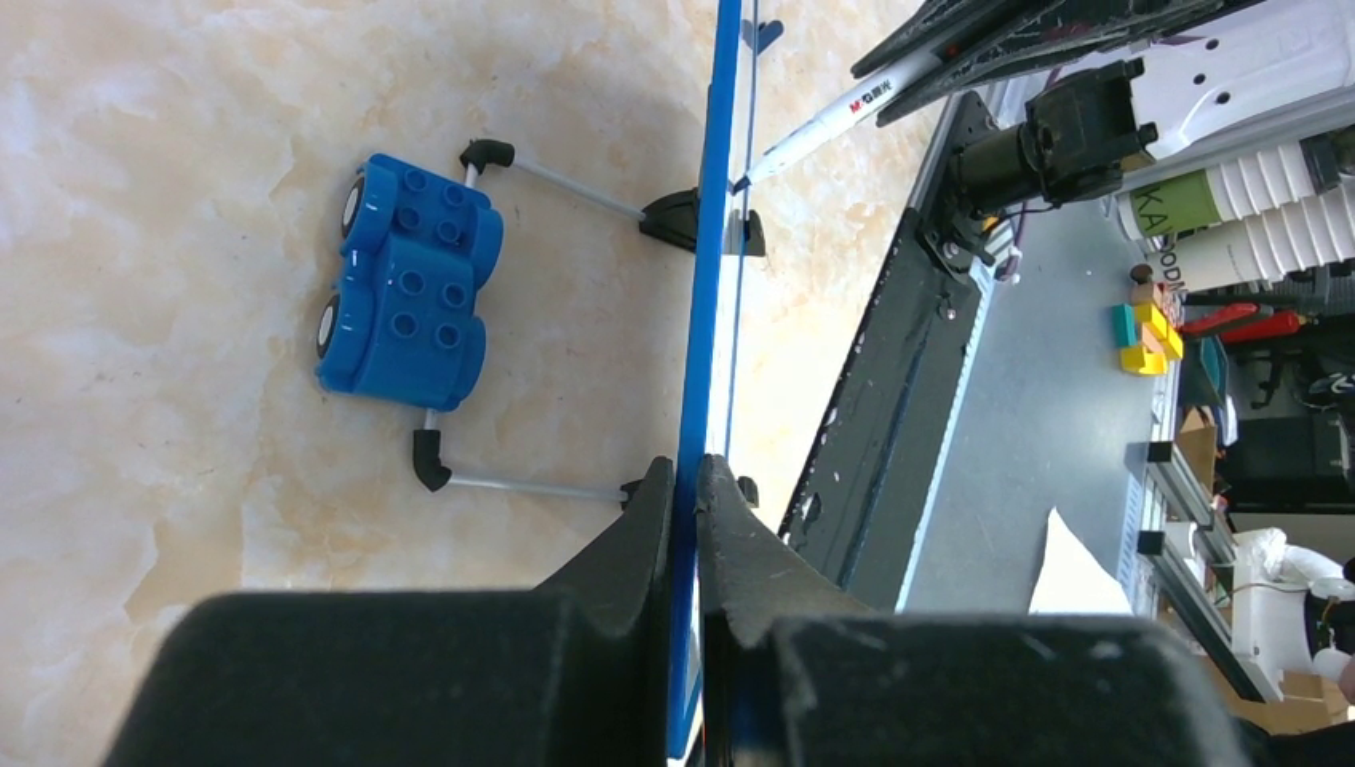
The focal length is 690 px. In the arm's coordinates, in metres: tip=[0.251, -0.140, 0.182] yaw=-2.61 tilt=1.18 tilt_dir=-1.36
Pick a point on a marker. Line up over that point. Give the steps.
Marker: at (882, 87)
Spot straight below the gripper: (433, 496)
Offset right in the picture ≈ 0.076 m
Offset up in the picture ≈ 0.125 m
Picture right, in the arm's axes = (cos(yaw), sin(yaw)) = (cos(-2.61), sin(-2.61)) = (-0.862, -0.507)
Picture up, in the arm's axes = (-sin(yaw), cos(yaw)) = (0.507, -0.862)
Move = offset right * picture right + offset up * picture up = 0.076 * (-0.862, -0.507) + 0.125 * (0.507, -0.862) = (-0.002, -0.146) m
Target = tip + move = (0.251, -0.140) + (-0.002, -0.146) = (0.249, -0.286) m
Length of the move = sqrt((-0.002)^2 + (-0.146)^2) = 0.146 m
Lined up before moving (within 0.02 m)? 0.146 >= 0.02, so no
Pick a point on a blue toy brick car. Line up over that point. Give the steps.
Blue toy brick car: at (401, 328)
Spot straight below the gripper: (433, 496)
Offset right in the picture ≈ -0.028 m
Offset up in the picture ≈ 0.057 m
Picture right, in the arm's axes = (cos(yaw), sin(yaw)) = (cos(-2.61), sin(-2.61)) = (-0.862, -0.507)
Picture up, in the arm's axes = (-sin(yaw), cos(yaw)) = (0.507, -0.862)
Move = offset right * picture right + offset up * picture up = -0.028 * (-0.862, -0.507) + 0.057 * (0.507, -0.862) = (0.053, -0.035) m
Target = tip + move = (0.251, -0.140) + (0.053, -0.035) = (0.304, -0.175) m
Length of the move = sqrt(0.053^2 + (-0.035)^2) = 0.064 m
Lined up before moving (within 0.02 m)? 0.064 >= 0.02, so no
